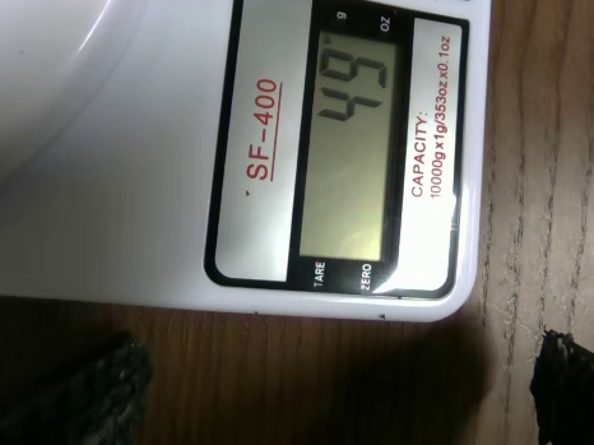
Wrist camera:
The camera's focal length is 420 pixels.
Not the length, the width: how wide is the display near 352,106?
about 1.9 centimeters
Please tell me how long the display near 352,106 is.
about 5.2 centimeters
